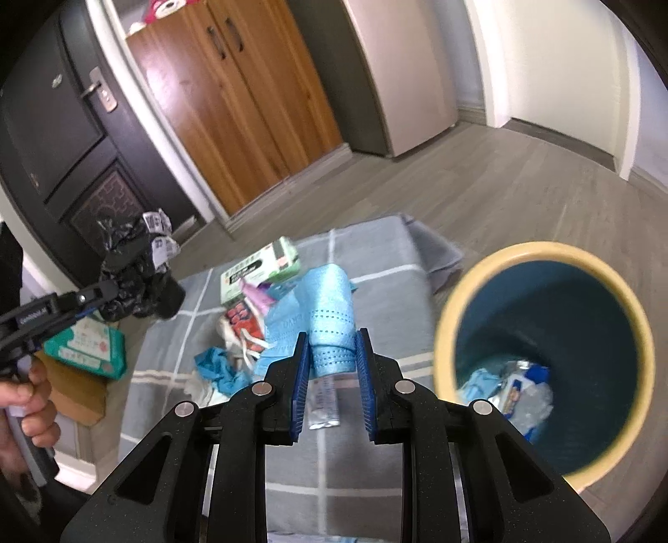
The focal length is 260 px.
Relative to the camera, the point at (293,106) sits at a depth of 32in.
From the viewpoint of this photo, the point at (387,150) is 38in away.
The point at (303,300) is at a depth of 5in.
